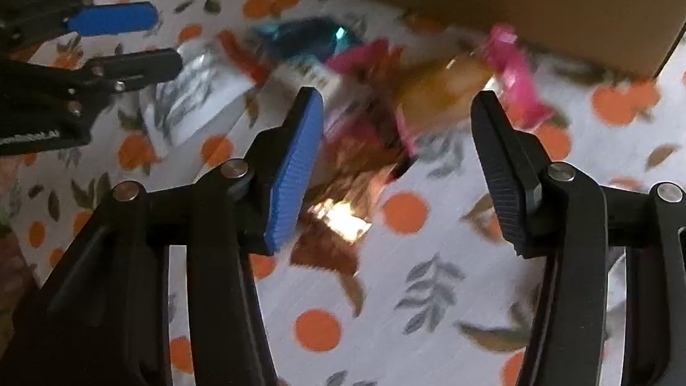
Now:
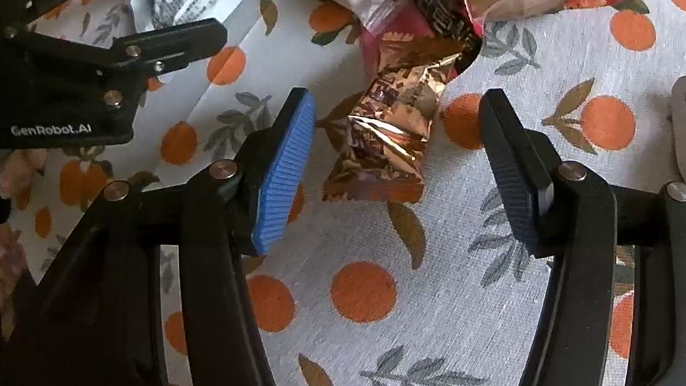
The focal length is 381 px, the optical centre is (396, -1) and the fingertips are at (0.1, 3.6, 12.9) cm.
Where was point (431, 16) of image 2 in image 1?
[379, 128]
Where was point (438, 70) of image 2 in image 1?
[379, 175]
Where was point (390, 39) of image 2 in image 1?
[347, 142]
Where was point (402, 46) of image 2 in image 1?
[355, 150]
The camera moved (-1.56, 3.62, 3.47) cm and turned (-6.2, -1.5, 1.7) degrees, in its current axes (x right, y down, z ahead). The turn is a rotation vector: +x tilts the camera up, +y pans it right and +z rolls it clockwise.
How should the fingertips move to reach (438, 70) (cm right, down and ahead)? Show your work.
Same point in image 1: (379, 175)
Lens distortion: too large to triangulate
Estimated depth ~ 12.1 cm
Right of the camera = (x - centre x) * depth / focal length = (438 - 396) * 12.1 / 381 = 1.3 cm
Down from the camera = (y - centre y) * depth / focal length = (70 - (-1)) * 12.1 / 381 = 2.3 cm
From the fingertips = (right, down, depth) - fingertips = (1.3, 2.3, 12.1) - (0.1, 3.6, 12.9) = (1.2, -1.3, -0.8) cm
Is that point where the fingertips would close? maybe
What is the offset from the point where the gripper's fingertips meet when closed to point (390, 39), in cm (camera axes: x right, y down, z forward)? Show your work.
Same point in image 1: (347, 142)
Lens distortion: too large to triangulate
Estimated depth ~ 14.0 cm
Right of the camera = (x - centre x) * depth / focal length = (390 - 396) * 14.0 / 381 = -0.2 cm
Down from the camera = (y - centre y) * depth / focal length = (39 - (-1)) * 14.0 / 381 = 1.5 cm
From the fingertips = (right, down, depth) - fingertips = (-0.2, 1.5, 14.0) - (0.1, 3.6, 12.9) = (-0.3, -2.1, 1.1) cm
Is that point where the fingertips would close? no
